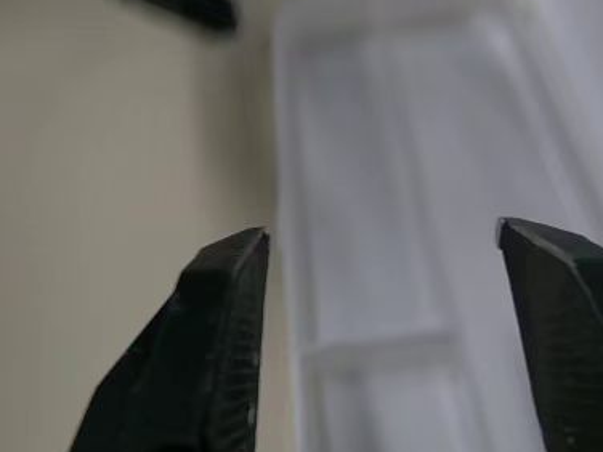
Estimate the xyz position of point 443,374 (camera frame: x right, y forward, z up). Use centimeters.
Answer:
(3.7, 16.5, -3.8)

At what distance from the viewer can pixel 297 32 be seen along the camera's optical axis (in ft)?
0.79

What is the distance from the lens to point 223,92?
0.23m

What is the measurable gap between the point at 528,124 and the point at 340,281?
8.4 cm

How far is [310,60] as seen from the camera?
9.13 inches

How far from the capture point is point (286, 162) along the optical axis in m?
0.21

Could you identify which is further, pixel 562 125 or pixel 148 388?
pixel 562 125

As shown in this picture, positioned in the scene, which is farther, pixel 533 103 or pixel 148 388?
pixel 533 103

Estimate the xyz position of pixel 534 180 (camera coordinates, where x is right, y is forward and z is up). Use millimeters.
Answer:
(72, 193, 14)

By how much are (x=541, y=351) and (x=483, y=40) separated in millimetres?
172

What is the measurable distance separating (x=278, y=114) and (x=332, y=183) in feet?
0.12

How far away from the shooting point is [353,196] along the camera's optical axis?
19.7 cm

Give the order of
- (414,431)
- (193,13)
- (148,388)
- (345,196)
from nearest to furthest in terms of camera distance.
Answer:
(148,388)
(193,13)
(414,431)
(345,196)

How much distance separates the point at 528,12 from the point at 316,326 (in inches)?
5.86

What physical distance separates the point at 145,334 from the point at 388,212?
0.420ft

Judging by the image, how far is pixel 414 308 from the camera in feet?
0.57

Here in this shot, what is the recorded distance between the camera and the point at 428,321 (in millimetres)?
173

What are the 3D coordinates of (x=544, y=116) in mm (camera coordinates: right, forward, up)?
(81, 206, 36)

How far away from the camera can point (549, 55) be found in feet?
0.72

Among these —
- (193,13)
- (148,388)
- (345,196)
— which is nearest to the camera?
(148,388)

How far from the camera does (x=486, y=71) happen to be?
221mm

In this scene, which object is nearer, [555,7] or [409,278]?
[409,278]

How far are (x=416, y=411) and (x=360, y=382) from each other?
0.02 m
